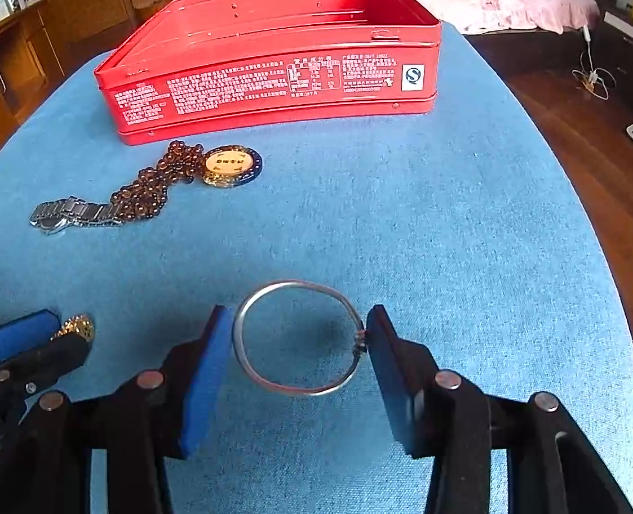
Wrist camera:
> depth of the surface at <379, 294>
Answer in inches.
approximately 5.9 in
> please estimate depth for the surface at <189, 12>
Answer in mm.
approximately 320 mm
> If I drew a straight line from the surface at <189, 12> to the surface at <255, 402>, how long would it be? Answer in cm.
approximately 42.2 cm
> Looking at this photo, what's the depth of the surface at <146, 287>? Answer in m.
approximately 0.160 m
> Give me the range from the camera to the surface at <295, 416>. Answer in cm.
approximately 12.2 cm
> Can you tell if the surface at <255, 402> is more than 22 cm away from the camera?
no
